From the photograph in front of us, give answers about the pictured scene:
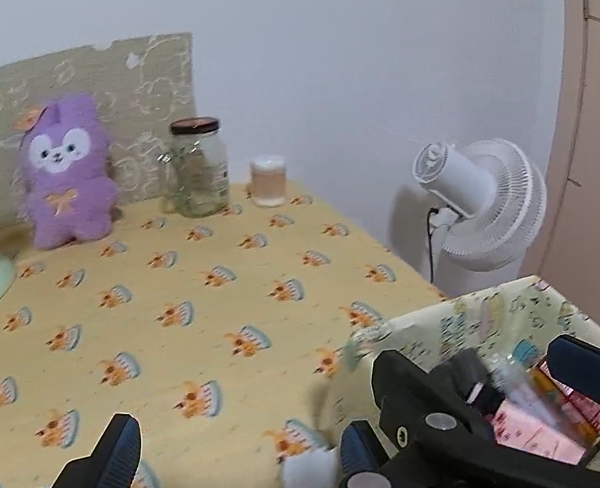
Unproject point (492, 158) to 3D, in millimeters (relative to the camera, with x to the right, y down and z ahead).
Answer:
(410, -194, 777)

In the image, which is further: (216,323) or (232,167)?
(232,167)

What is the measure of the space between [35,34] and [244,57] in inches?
13.40

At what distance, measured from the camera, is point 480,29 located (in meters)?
0.821

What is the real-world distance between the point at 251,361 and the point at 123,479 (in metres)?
0.254

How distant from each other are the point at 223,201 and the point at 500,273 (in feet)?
3.481

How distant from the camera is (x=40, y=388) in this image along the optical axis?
0.917 feet

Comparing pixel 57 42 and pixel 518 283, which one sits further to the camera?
pixel 57 42

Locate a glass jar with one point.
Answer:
[197, 169]

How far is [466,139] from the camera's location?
3.104 feet

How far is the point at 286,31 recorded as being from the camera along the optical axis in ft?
2.109

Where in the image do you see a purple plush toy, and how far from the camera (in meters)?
[66, 169], 0.479 meters

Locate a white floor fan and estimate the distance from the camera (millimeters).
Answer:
[482, 202], 750 millimeters

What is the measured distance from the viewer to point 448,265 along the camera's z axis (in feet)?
3.774

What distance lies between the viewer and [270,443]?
25.9 centimetres

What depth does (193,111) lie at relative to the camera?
63.3 cm

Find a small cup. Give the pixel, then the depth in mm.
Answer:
(267,180), 619 mm

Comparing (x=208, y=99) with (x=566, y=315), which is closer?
(x=566, y=315)

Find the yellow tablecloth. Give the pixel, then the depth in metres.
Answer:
[128, 359], 0.323 metres

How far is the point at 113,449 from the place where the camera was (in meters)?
0.081

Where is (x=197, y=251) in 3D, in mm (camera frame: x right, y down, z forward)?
(-128, 8, 498)

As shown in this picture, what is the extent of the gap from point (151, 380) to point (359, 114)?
0.656 m
